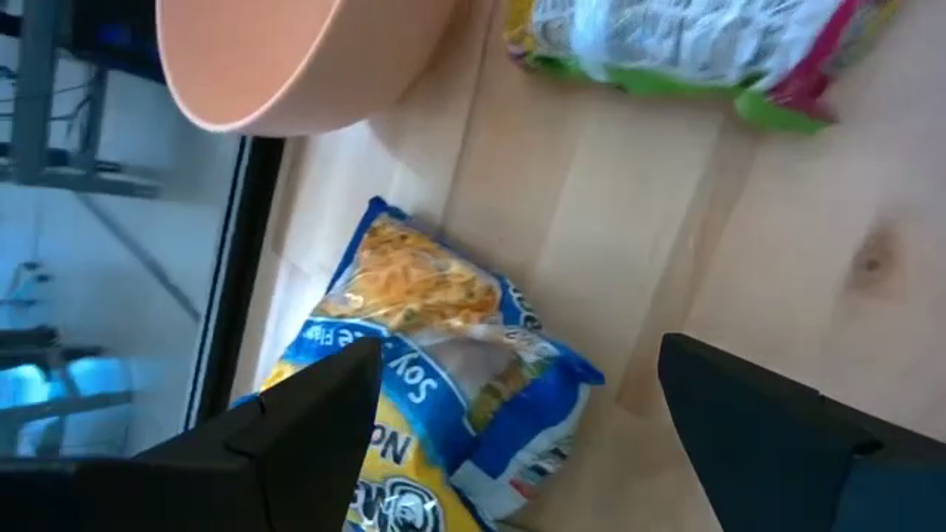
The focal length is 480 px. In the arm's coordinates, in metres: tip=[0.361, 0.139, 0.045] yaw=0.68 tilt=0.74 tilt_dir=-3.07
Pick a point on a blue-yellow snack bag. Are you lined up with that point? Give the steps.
Blue-yellow snack bag: at (422, 392)
Spot straight below the gripper: (577, 342)
Gap right in the image ~ -0.046 m
Gap up in the image ~ -0.017 m
Image right, in the arm's axes = (cos(yaw), sin(yaw)) = (cos(0.68), sin(0.68)) = (0.778, 0.629)
Image up, in the arm's axes = (-sin(yaw), cos(yaw)) = (-0.629, 0.778)
Move = gap right * image right + gap up * image up = -0.046 * (0.778, 0.629) + (-0.017) * (-0.629, 0.778) = (-0.025, -0.042) m
Target = tip + move = (0.361, 0.139) + (-0.025, -0.042) = (0.336, 0.097) m
Length of the move = sqrt((-0.025)**2 + (-0.042)**2) = 0.049 m
Lined up (within 0.02 m)? 0.049 >= 0.02, so no
